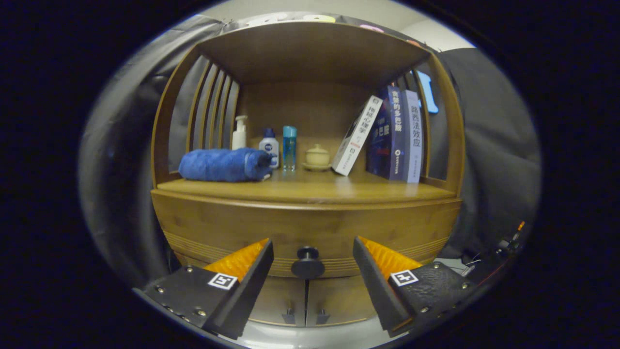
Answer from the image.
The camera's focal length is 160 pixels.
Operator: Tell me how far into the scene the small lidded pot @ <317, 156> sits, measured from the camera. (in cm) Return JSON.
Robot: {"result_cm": 42.2}
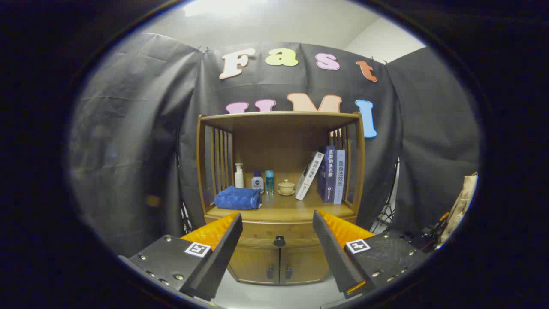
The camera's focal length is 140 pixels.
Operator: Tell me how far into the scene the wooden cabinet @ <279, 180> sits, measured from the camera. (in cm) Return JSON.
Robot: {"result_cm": 76.9}
